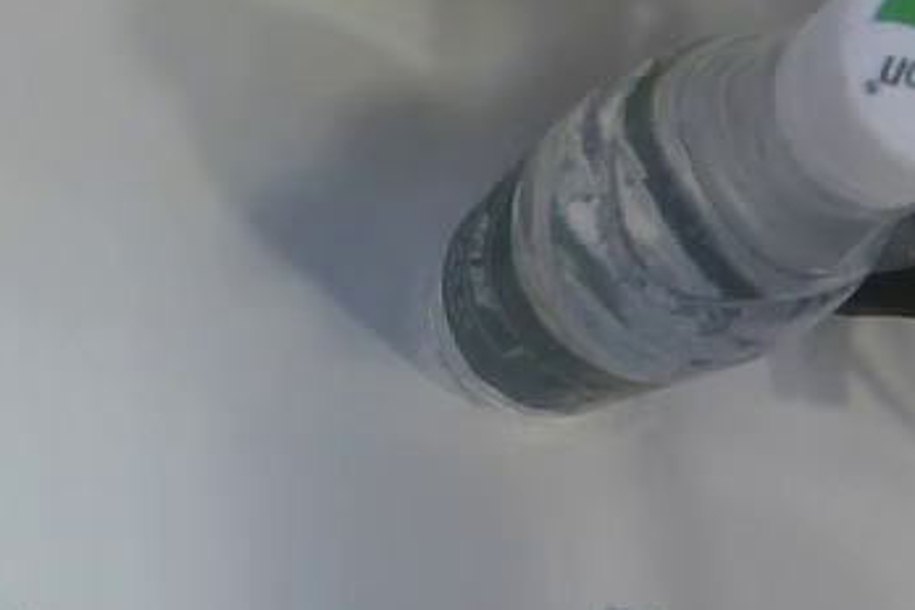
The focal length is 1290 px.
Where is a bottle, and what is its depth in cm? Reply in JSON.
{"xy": [716, 195], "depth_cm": 20.8}
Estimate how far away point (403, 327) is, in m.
0.343
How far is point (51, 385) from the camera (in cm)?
32.6
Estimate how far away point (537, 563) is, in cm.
33.8
